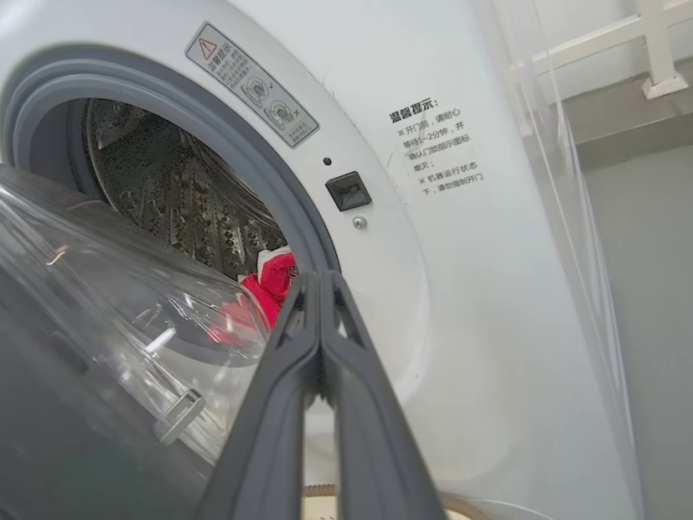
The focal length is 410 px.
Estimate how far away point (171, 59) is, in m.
0.232
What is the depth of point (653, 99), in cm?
84.5
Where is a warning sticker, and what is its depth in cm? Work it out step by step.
Location: (211, 51)
Edge pixels: (195, 36), (309, 135)
Span in the image = √((309 - 195)² + (135 - 36)²) = 151 px
Physical span ≈ 7.9 cm
Distance from the camera = focal length × physical span / span in the image = 410 × 7.9 / 151 = 21.5 cm
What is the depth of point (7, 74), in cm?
29.4
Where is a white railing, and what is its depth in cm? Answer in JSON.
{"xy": [662, 13], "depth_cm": 78.3}
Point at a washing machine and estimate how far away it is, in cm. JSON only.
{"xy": [249, 72], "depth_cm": 21.7}
